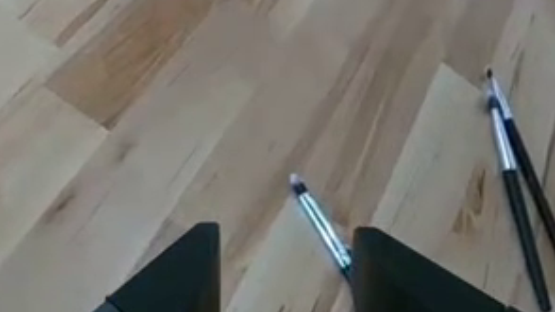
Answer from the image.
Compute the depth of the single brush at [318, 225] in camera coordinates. 30.6cm
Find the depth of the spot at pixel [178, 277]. 8.1cm
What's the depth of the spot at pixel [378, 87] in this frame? 36.4cm
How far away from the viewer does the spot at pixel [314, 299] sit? 29.0cm
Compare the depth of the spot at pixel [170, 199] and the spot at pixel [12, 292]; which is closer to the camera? The spot at pixel [12, 292]
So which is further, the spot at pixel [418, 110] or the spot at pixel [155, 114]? The spot at pixel [418, 110]
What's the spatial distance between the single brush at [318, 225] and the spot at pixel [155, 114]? 9.7cm
